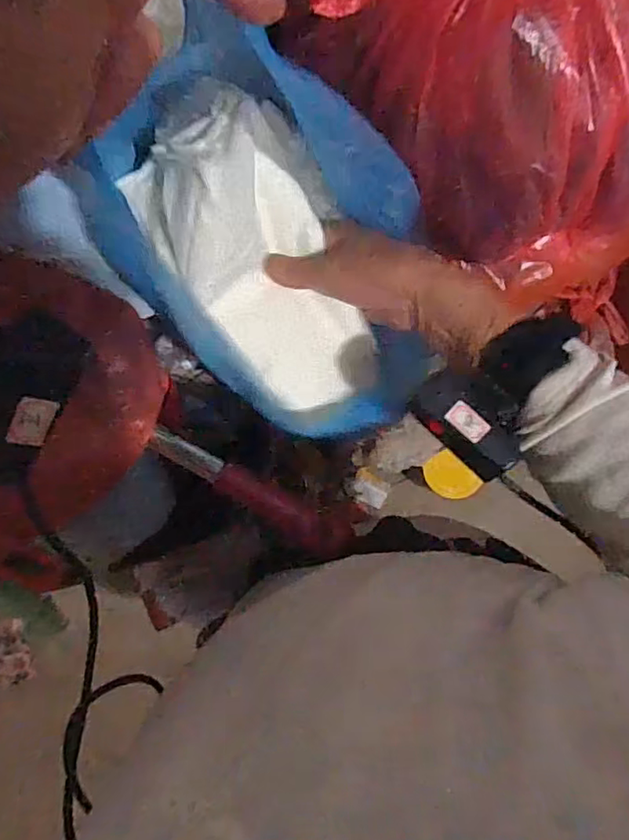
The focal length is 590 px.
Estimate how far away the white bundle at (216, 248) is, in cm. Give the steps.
Edges: (177, 102), (337, 403)
Real span ≈ 23.4 cm
Apparent span = √((337 − 177)² + (403 − 102)²) = 341 px
Depth = focal length × real span ÷ apparent span = 590 × 23.4 ÷ 341 = 40.5 cm
